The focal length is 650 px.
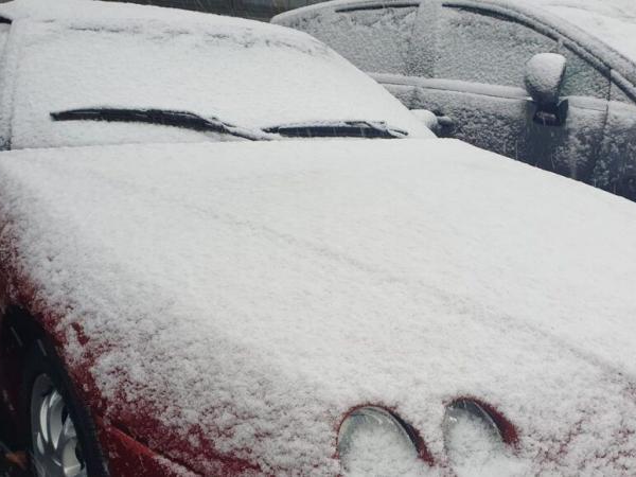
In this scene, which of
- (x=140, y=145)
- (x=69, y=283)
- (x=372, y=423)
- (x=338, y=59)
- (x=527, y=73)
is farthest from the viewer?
(x=527, y=73)

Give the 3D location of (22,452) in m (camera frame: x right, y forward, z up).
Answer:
(-0.97, 2.11, -0.70)

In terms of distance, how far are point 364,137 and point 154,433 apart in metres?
1.78

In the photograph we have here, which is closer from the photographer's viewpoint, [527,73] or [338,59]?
[338,59]

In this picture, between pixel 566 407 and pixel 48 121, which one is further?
pixel 48 121

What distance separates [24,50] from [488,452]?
2.08 m

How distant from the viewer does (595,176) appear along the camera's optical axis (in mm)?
3938

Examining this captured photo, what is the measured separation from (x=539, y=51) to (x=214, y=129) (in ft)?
9.09

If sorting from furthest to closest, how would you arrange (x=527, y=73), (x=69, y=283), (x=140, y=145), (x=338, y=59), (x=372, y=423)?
(x=527, y=73) > (x=338, y=59) > (x=140, y=145) > (x=69, y=283) > (x=372, y=423)

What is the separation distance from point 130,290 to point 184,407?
0.30 m

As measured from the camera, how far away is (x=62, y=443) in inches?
61.7

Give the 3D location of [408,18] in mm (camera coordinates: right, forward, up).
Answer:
(690, 4947, 1678)

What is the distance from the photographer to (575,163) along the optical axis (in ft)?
13.1

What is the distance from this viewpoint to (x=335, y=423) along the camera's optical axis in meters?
1.07

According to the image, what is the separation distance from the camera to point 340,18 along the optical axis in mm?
5439

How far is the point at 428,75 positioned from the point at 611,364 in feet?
12.4

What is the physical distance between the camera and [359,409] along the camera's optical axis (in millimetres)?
1104

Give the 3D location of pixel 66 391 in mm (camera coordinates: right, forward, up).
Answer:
(-555, 1413, -338)

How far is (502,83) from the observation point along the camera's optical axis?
14.4ft

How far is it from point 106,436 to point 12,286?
53cm

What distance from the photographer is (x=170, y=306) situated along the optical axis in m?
1.27

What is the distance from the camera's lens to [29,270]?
5.00ft

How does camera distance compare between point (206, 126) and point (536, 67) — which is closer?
point (206, 126)
